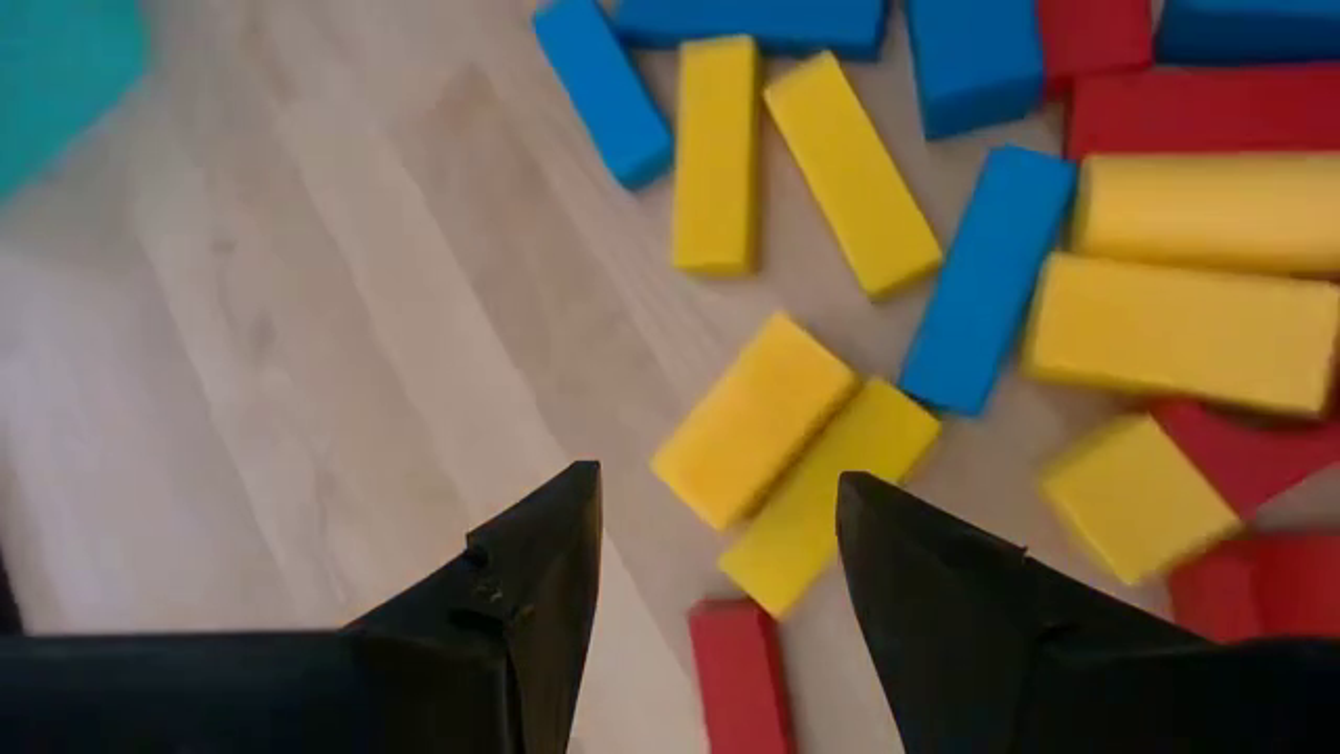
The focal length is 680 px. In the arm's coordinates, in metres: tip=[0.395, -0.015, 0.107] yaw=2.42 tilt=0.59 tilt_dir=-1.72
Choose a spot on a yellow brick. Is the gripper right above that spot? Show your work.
Yellow brick: pixel (1221, 336)
Where the gripper would land: (823, 492)
Offset right in the picture ≈ 0.097 m
Offset up in the picture ≈ 0.036 m
Picture right, in the arm's axes = (cos(yaw), sin(yaw)) = (cos(2.42), sin(2.42)) = (-0.751, 0.661)
Picture up, in the arm's axes = (-sin(yaw), cos(yaw)) = (-0.661, -0.751)
Move = offset right * picture right + offset up * picture up = 0.097 * (-0.751, 0.661) + 0.036 * (-0.661, -0.751) = (-0.097, 0.037) m
New position = tip + move = (0.395, -0.015) + (-0.097, 0.037) = (0.298, 0.022) m
Distance to move = sqrt((-0.097)^2 + 0.037^2) = 0.104 m
Lined up (within 0.02 m)? 0.104 >= 0.02, so no
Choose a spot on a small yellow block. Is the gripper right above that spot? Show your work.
Small yellow block: pixel (876, 438)
Where the gripper would land: (823, 492)
Offset right in the picture ≈ 0.016 m
Offset up in the picture ≈ 0.015 m
Picture right, in the arm's axes = (cos(yaw), sin(yaw)) = (cos(2.42), sin(2.42)) = (-0.751, 0.661)
Picture up, in the arm's axes = (-sin(yaw), cos(yaw)) = (-0.661, -0.751)
Move = offset right * picture right + offset up * picture up = 0.016 * (-0.751, 0.661) + 0.015 * (-0.661, -0.751) = (-0.022, -0.001) m
New position = tip + move = (0.395, -0.015) + (-0.022, -0.001) = (0.373, -0.016) m
Distance to move = sqrt((-0.022)^2 + (-0.001)^2) = 0.022 m
Lined up (within 0.02 m)? 0.022 >= 0.02, so no
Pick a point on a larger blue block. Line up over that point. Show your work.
Larger blue block: pixel (589, 59)
Where the gripper would land: (823, 492)
Offset right in the picture ≈ -0.075 m
Offset up in the picture ≈ 0.152 m
Picture right, in the arm's axes = (cos(yaw), sin(yaw)) = (cos(2.42), sin(2.42)) = (-0.751, 0.661)
Picture up, in the arm's axes = (-sin(yaw), cos(yaw)) = (-0.661, -0.751)
Move = offset right * picture right + offset up * picture up = -0.075 * (-0.751, 0.661) + 0.152 * (-0.661, -0.751) = (-0.044, -0.164) m
New position = tip + move = (0.395, -0.015) + (-0.044, -0.164) = (0.351, -0.179) m
Distance to move = sqrt((-0.044)^2 + (-0.164)^2) = 0.170 m
Already lined up (within 0.02 m)? 0.170 >= 0.02, so no
